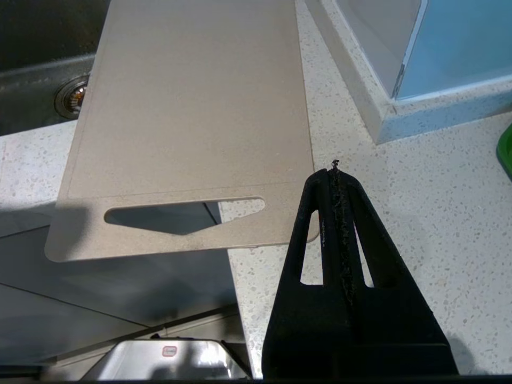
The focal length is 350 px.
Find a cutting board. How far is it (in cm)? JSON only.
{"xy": [192, 134], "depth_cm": 36.0}
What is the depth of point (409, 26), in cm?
25.9
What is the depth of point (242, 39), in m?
0.422
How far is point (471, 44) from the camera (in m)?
0.285
